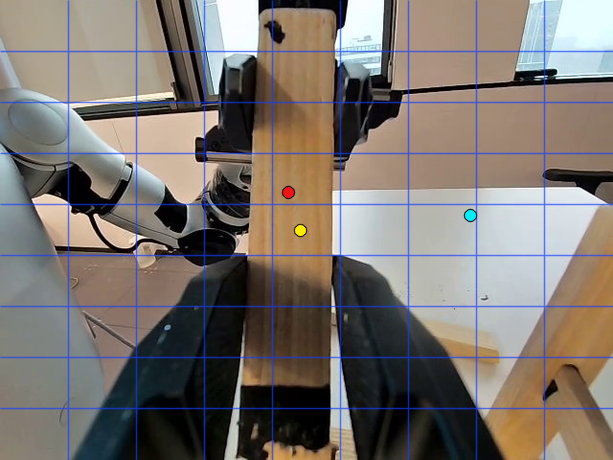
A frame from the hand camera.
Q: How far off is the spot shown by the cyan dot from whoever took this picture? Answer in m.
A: About 0.658 m.
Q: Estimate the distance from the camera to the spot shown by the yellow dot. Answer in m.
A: About 0.100 m.
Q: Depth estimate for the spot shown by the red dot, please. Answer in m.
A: About 0.103 m.
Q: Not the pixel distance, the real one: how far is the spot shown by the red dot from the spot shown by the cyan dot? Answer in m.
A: About 0.684 m.
